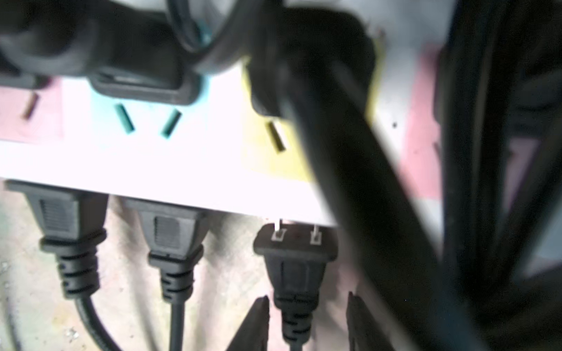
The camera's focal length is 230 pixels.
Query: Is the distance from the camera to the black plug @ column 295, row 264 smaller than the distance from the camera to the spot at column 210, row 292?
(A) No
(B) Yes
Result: B
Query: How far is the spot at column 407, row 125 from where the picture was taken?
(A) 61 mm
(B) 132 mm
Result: A
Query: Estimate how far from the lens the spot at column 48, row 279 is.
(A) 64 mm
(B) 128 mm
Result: B
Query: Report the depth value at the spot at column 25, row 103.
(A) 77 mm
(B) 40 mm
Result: A
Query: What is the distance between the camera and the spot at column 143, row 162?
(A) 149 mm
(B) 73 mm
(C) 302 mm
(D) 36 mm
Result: B
